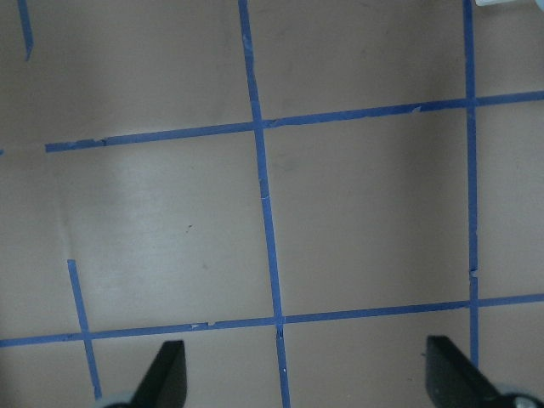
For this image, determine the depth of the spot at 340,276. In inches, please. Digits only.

19.0

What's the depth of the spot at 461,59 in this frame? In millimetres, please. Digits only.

426

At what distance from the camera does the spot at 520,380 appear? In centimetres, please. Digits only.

50.7

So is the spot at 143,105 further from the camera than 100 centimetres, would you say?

no

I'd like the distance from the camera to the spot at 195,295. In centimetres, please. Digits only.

49.1

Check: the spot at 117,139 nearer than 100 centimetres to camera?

yes

